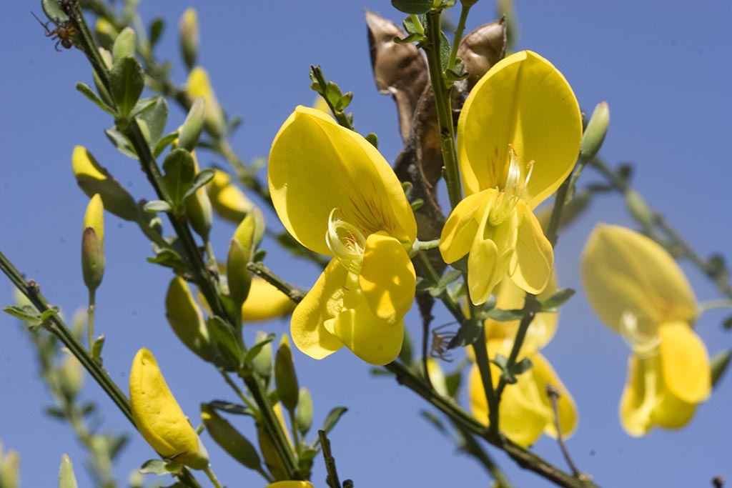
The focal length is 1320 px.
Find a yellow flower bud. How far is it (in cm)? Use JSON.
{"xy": [161, 414], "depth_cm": 13.7}
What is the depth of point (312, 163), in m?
0.133
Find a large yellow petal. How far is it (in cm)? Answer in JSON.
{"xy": [520, 124], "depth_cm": 13.0}
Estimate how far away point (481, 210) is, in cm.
12.6
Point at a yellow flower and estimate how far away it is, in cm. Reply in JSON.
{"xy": [345, 231], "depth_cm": 13.5}
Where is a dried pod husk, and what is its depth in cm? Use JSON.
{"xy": [397, 67], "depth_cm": 15.1}
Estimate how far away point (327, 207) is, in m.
0.135
